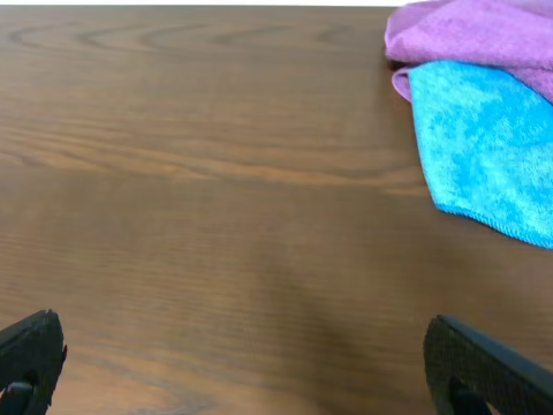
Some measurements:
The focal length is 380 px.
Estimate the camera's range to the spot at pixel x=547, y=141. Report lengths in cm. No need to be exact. 33
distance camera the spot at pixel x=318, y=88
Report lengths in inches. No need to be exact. 16
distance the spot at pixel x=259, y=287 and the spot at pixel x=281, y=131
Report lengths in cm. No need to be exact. 17
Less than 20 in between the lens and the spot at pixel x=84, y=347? yes
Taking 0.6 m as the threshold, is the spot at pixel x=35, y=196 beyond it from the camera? no
